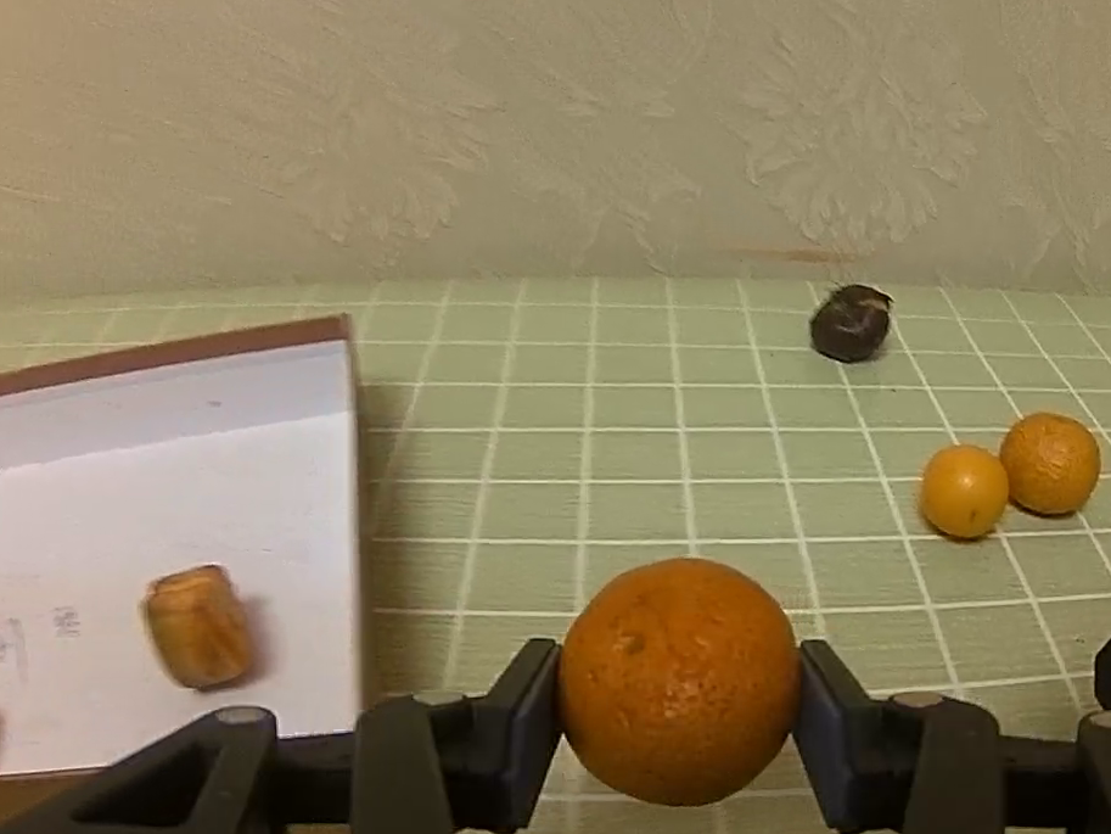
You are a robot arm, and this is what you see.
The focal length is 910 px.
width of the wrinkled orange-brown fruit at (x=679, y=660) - 37 millimetres
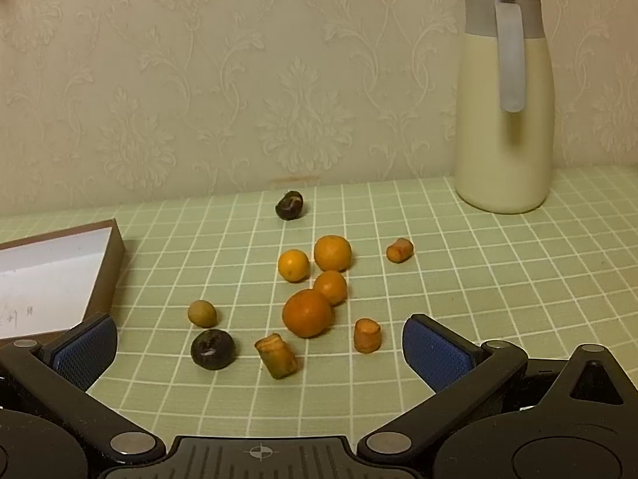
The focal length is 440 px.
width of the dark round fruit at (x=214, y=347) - 38 millimetres
